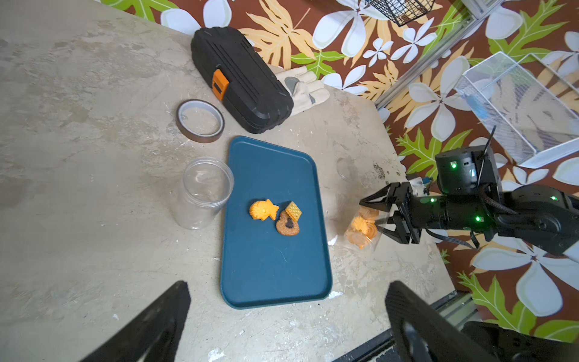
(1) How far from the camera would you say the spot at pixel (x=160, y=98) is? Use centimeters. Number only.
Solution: 40.0
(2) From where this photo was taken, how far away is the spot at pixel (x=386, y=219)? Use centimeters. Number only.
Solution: 44.2
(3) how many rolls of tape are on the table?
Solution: one
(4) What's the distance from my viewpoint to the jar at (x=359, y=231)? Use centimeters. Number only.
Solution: 43.7
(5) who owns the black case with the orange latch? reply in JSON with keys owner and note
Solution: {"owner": null, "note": "can't tell who owns it from the photo"}
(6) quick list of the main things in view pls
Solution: robot hand, tray, snacks, clear containers, tape roll, black case, glove, clear bin, wire basket, leaf-print floor covering
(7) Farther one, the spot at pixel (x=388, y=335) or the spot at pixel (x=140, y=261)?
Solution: spot at pixel (x=388, y=335)
